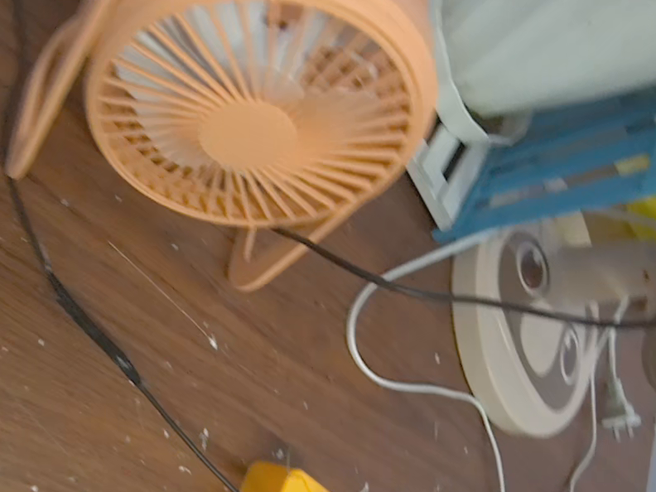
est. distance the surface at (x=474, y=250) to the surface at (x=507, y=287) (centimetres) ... 4
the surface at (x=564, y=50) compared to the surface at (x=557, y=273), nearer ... surface at (x=564, y=50)
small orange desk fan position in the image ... (x=251, y=95)
